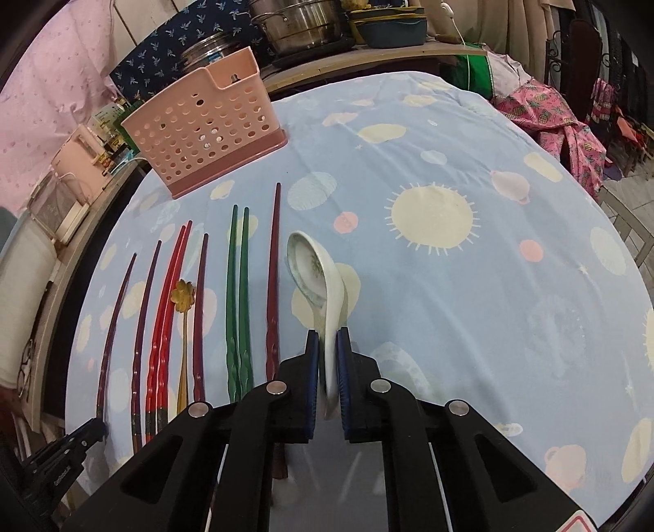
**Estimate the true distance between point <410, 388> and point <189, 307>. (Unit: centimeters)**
They're about 17.5 cm apart.

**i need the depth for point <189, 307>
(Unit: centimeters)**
The depth is 18.6 cm.

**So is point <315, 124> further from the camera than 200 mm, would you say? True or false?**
true

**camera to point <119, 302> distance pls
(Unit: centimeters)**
Looks like 22.7 cm.

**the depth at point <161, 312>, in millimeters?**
193 mm.

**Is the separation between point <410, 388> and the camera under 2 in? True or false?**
false

